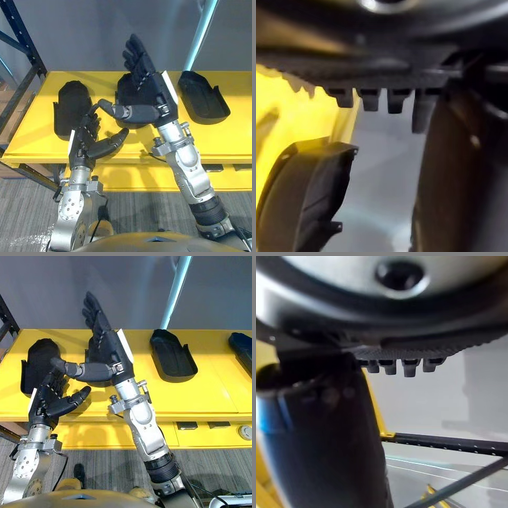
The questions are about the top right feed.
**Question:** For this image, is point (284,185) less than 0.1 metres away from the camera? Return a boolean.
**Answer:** false

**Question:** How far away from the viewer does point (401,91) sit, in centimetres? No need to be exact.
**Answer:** approx. 10 centimetres

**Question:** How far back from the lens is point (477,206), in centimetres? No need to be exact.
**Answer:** approx. 5 centimetres

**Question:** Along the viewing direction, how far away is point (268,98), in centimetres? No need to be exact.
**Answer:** approx. 18 centimetres

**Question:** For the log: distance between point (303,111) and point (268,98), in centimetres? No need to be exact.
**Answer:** approx. 7 centimetres

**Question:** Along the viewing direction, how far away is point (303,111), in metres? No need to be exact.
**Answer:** approx. 0.25 metres

